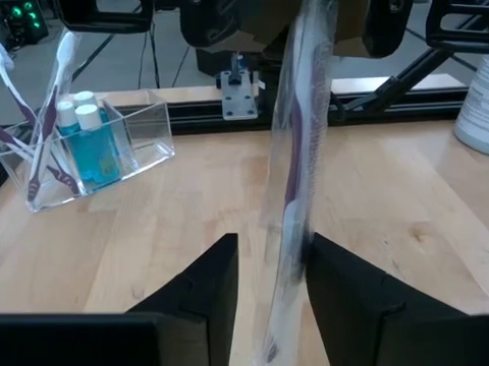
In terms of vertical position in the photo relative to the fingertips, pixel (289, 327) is further down.
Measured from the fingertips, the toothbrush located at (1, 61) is 370 millimetres away.
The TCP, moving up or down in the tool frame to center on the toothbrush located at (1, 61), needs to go 62 millimetres up.
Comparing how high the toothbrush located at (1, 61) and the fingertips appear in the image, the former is higher.
